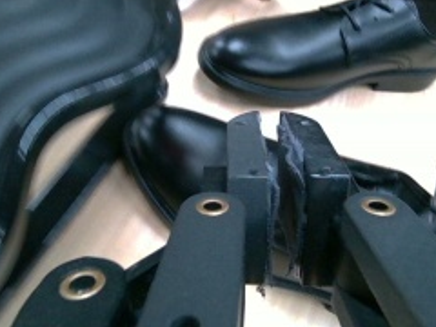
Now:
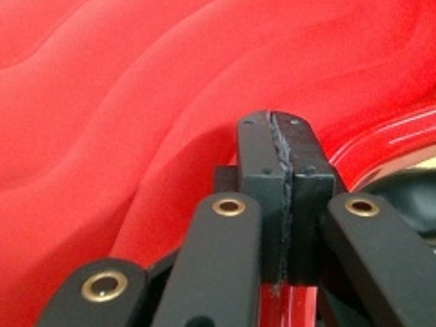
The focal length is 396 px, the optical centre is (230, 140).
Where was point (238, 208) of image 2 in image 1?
on the gripper
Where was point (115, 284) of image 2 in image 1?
on the gripper
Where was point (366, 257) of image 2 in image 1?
on the gripper
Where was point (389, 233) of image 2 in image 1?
on the gripper
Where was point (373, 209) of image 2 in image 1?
on the gripper
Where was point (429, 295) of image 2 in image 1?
on the gripper
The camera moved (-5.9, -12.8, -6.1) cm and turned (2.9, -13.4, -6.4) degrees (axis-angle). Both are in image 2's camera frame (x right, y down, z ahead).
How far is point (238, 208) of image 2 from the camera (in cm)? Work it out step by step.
Match in image 1: it moves with the camera, so can't triangulate
Depth ~ 7.3 cm
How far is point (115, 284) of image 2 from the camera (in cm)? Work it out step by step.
Match in image 1: it moves with the camera, so can't triangulate
Depth ~ 6.0 cm
